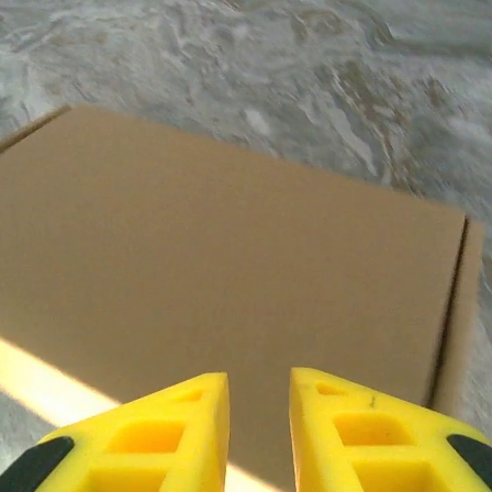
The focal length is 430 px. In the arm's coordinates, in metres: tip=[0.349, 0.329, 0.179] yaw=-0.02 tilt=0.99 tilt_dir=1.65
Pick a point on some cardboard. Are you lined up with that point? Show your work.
Cardboard: at (79, 293)
Going straight down, the gripper lands at: (306, 447)
Error right in the picture ≈ -0.094 m
Error up in the picture ≈ 0.059 m
Picture right, in the arm's axes = (cos(yaw), sin(yaw)) = (cos(-0.02), sin(-0.02)) = (1.000, -0.020)
Picture up, in the arm's axes = (-sin(yaw), cos(yaw)) = (0.020, 1.000)
Move = error right · picture right + error up · picture up = -0.094 · (1.000, -0.020) + 0.059 · (0.020, 1.000) = (-0.093, 0.061) m
Target = tip + move = (0.349, 0.329) + (-0.093, 0.061) = (0.256, 0.390) m
Length of the move = √((-0.093)² + 0.061²) = 0.111 m
Lined up (within 0.02 m)? 0.111 ≥ 0.02, so no
